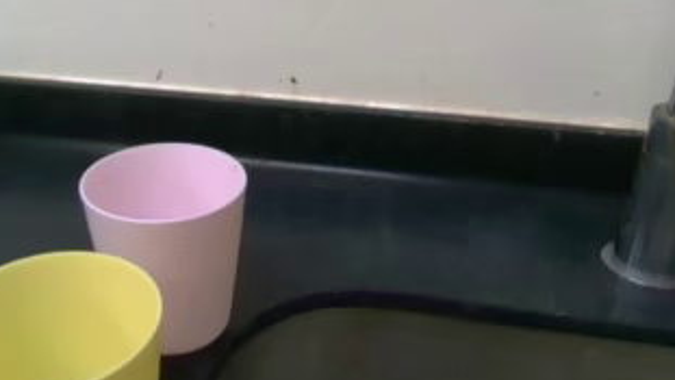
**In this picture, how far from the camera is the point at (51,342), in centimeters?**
26.8

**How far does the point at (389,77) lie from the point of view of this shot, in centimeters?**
49.1

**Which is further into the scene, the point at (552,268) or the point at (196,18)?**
point at (196,18)

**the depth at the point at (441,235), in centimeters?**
44.3

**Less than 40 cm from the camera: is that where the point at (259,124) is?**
Nope

